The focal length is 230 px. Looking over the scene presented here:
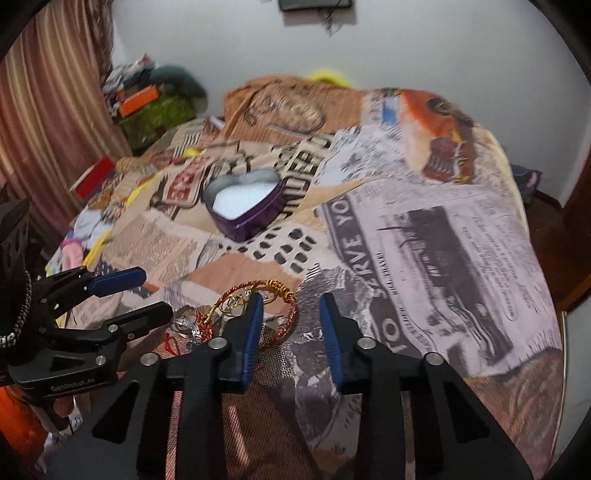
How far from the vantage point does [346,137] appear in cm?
36.0

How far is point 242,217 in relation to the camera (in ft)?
0.763

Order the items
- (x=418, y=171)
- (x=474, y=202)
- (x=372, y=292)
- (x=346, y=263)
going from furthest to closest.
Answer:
(x=418, y=171) > (x=474, y=202) > (x=346, y=263) > (x=372, y=292)

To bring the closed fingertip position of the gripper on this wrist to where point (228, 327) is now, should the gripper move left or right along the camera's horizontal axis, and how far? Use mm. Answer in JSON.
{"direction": "left", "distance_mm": 27}

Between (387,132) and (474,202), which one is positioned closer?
(474,202)

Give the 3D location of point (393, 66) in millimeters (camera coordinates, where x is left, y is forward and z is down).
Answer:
(-581, 870, -980)

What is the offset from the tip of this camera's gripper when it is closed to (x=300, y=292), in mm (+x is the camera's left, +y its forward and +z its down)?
(-8, 28, -3)

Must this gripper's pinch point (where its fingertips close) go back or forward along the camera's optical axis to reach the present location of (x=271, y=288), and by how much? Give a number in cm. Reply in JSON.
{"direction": "forward", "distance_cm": 3.3}

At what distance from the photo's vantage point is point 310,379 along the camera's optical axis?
10.9 cm

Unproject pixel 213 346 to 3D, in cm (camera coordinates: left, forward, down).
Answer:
(2.7, 7.5, 3.8)

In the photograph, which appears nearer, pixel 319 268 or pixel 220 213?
pixel 319 268

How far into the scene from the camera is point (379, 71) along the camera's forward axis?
3.042 feet

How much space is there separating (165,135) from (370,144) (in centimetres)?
108.7

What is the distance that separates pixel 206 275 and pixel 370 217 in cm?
15.4

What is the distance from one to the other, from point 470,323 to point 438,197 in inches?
6.12

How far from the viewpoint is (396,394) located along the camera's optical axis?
51 mm

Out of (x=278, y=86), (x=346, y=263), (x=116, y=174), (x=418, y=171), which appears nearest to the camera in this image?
(x=346, y=263)

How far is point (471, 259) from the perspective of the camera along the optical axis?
0.559 ft

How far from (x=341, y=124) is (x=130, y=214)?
528 millimetres

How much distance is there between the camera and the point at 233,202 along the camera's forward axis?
0.269 metres

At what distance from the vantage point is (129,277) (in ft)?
0.549

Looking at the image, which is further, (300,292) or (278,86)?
(278,86)

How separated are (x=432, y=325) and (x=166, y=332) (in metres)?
0.193

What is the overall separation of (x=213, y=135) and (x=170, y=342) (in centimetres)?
96.8

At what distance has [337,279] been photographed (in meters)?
0.157

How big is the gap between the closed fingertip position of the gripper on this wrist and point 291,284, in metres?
0.036

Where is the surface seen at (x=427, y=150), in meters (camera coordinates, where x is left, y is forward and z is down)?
(-0.263, 0.346, -0.177)
